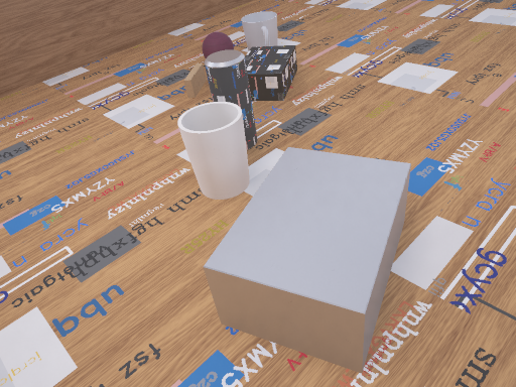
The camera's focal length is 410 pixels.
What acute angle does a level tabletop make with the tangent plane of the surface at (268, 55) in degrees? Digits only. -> 0
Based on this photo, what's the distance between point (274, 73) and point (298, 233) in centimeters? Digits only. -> 41.3
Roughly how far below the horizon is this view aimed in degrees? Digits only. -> 38
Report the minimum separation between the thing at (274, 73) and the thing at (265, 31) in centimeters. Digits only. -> 4.6
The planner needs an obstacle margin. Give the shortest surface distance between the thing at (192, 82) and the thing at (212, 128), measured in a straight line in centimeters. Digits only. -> 21.9
